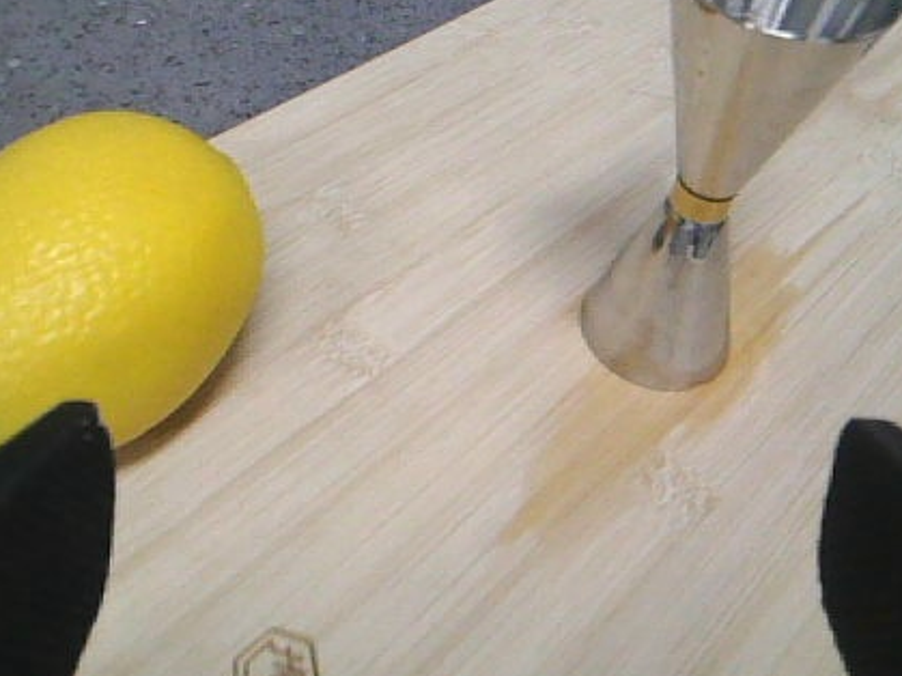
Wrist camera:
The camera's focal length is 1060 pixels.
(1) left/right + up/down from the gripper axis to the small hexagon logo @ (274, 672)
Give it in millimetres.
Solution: 39 millimetres left, 93 millimetres down
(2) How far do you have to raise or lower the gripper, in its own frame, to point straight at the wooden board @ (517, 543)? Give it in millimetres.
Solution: 87 millimetres down
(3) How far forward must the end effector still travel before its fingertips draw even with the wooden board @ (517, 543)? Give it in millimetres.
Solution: 97 millimetres
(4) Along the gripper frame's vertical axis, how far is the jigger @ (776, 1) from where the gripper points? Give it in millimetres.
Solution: 29 millimetres up
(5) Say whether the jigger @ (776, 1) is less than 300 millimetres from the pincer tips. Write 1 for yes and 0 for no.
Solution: 1
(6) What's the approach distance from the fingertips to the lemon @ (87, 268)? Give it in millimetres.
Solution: 92 millimetres
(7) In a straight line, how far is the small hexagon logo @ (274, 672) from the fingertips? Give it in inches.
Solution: 4.8 inches
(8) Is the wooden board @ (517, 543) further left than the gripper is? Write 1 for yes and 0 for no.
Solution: 0
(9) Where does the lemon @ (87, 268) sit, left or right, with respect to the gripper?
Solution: left
